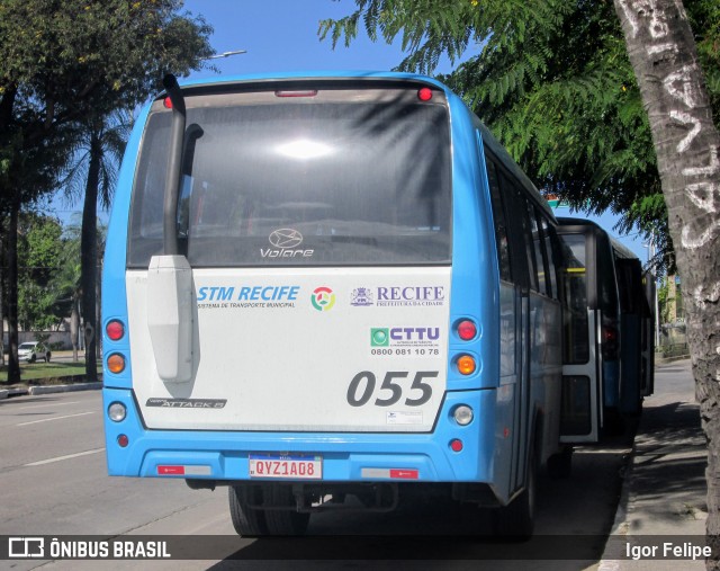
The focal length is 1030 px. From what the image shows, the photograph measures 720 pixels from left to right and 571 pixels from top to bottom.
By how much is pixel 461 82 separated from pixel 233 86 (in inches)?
172

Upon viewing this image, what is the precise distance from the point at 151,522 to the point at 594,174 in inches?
209

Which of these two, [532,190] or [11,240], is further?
[11,240]

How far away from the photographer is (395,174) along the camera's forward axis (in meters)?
6.23

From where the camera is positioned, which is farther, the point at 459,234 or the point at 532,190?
the point at 532,190

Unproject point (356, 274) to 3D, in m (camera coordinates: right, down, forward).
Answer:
(-0.02, -0.07, 6.01)

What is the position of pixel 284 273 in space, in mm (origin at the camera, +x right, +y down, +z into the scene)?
(-448, -73, 6082)

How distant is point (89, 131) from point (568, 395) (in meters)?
26.1

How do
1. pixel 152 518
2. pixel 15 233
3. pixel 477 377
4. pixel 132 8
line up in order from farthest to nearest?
1. pixel 15 233
2. pixel 132 8
3. pixel 152 518
4. pixel 477 377

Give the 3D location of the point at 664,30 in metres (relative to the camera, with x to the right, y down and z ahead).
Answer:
(1.42, -1.19, 4.82)

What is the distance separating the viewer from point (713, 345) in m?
4.67

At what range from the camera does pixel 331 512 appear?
366 inches

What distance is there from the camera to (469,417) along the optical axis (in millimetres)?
5828

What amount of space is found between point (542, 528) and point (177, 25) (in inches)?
1001

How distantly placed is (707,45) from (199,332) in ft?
18.2

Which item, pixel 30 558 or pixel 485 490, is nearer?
pixel 485 490

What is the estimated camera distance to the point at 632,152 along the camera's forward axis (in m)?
9.69

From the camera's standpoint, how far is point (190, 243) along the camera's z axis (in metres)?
6.27

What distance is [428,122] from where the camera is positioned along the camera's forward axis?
625 centimetres

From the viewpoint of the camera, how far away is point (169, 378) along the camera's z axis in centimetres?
609

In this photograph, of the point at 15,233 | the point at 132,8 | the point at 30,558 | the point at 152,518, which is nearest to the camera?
the point at 30,558

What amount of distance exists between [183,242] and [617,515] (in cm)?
447

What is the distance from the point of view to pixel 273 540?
8.04 metres
